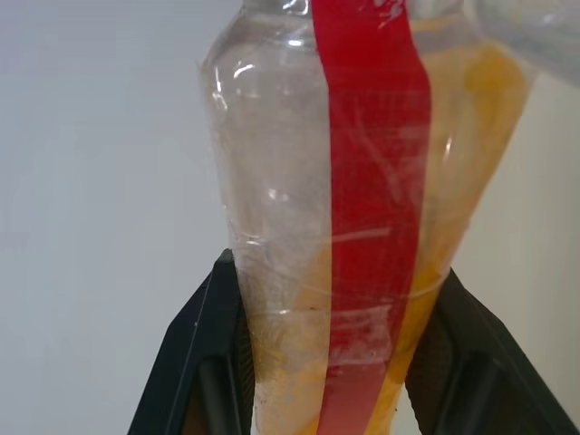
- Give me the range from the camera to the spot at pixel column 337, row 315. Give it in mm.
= 63
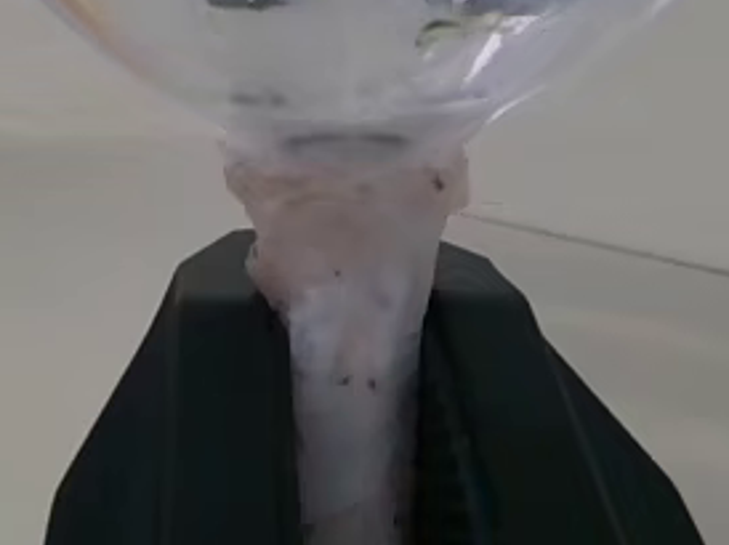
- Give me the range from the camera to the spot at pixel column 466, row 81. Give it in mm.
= 72
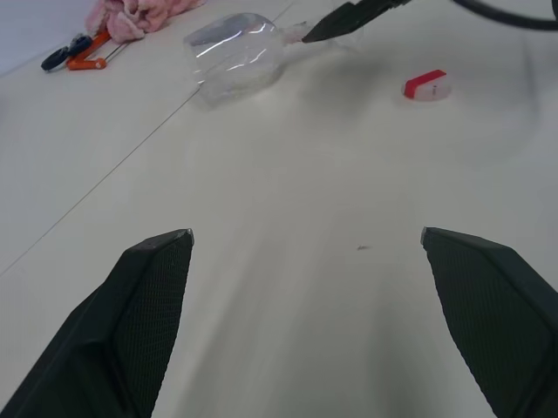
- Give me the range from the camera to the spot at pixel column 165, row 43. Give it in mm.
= 499
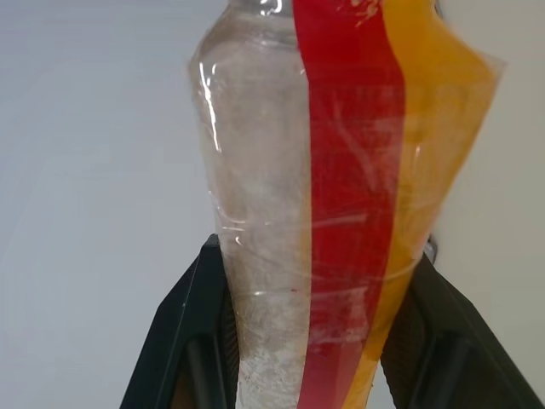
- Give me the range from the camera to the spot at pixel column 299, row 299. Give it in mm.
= 66
